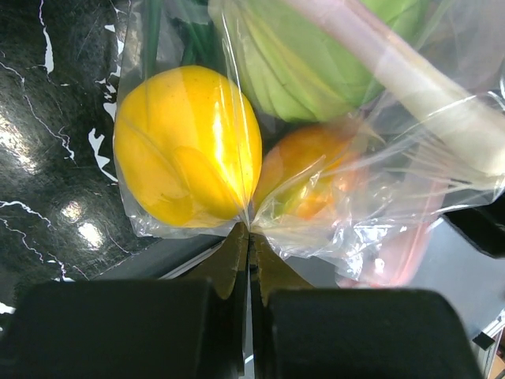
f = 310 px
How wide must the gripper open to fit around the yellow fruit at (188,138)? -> Probably around 6.6 cm.
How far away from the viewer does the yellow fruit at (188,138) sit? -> 12.6 cm.
